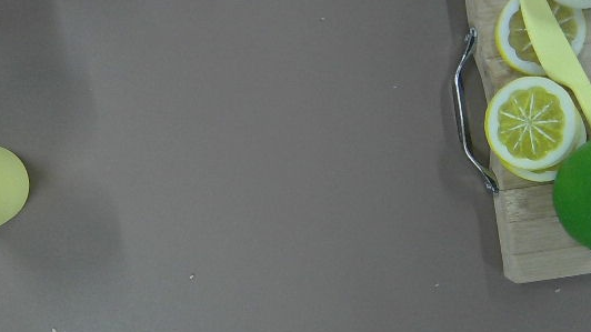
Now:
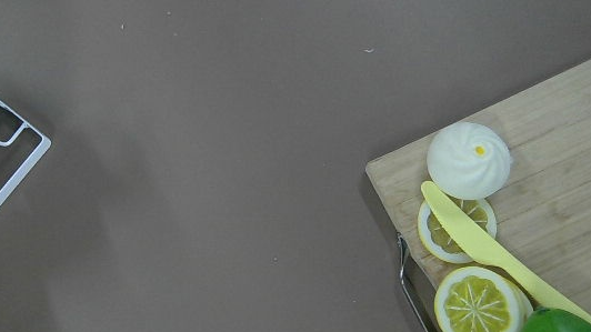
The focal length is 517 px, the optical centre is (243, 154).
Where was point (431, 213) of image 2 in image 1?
[519, 11]
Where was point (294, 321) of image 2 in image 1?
[324, 90]
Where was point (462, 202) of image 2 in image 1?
[558, 8]
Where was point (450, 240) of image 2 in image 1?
[528, 46]
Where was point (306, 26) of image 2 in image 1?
out of view
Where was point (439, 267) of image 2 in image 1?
[503, 72]
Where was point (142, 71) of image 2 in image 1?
out of view
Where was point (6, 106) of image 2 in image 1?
out of view
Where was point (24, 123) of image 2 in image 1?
out of view
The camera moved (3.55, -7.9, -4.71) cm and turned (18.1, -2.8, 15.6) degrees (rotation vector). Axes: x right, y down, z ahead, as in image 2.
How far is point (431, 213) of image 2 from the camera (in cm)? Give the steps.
Match in image 1: (519, 11)
Lens distortion: small
Corrected for the turn = (519, 11) rotated by (-18.1, 2.8, -15.6) degrees = (509, 105)
Parallax in y = 105 - 213 = -108 px
Pixels from centre = 105 - 154 = -49 px
Depth = (focal length * move down - pixels from centre * move ahead) / parallax = (517 * (-7.9) - (-49) * (-4.71)) / (-108) = (-4084.3 - 230.79) / (-108) = -4315.09 / (-108) = 40.0 cm
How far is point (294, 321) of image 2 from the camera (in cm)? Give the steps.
Match in image 1: (324, 90)
Lens distortion: small
Corrected for the turn = (324, 90) rotated by (-18.1, 2.8, -15.6) degrees = (352, 230)
Parallax in y = 230 - 321 = -91 px
Pixels from centre = 230 - 154 = 76 px
Depth = (focal length * move down - pixels from centre * move ahead) / parallax = (517 * (-7.9) - 76 * (-4.71)) / (-91) = (-4084.3 - (-357.96)) / (-91) = -3726.34 / (-91) = 40.9 cm
